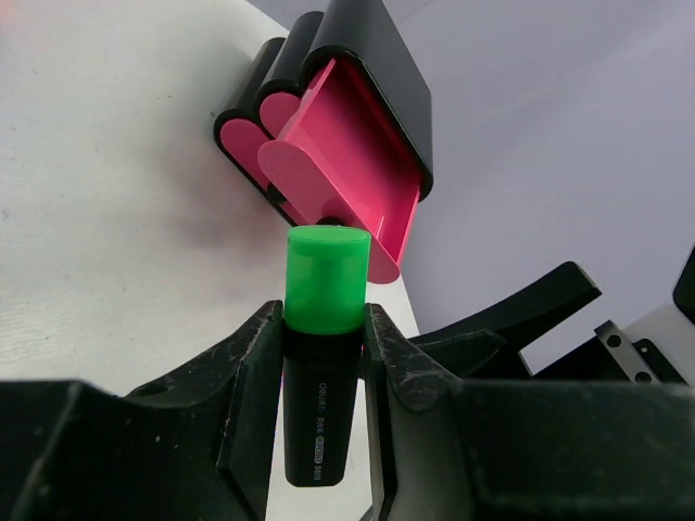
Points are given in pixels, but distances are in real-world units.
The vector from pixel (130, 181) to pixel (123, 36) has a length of 15.3 cm.
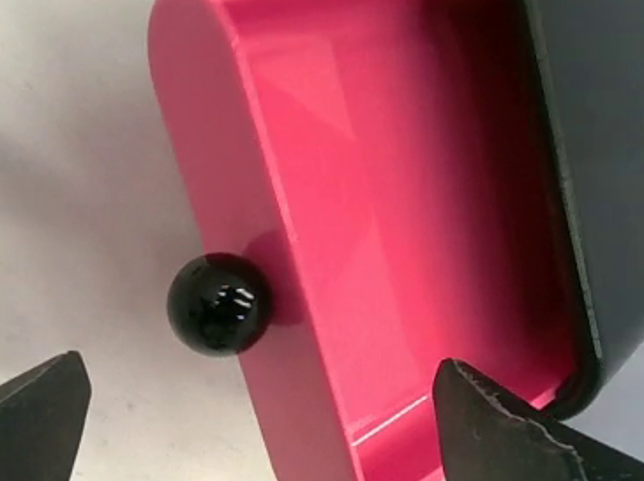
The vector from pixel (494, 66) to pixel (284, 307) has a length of 13.8 cm.
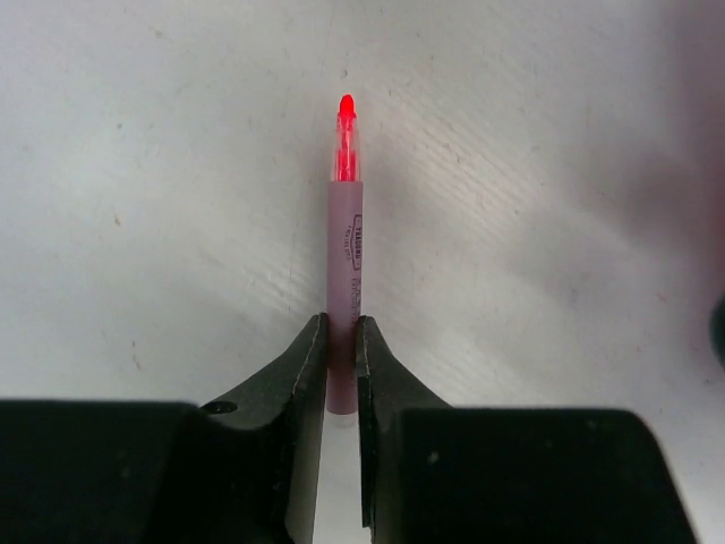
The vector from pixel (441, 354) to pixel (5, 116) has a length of 18.2 cm.
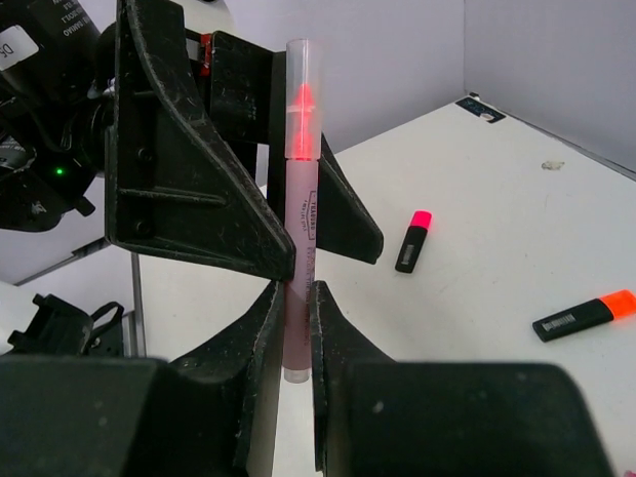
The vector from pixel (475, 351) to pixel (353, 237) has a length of 31.0 cm.
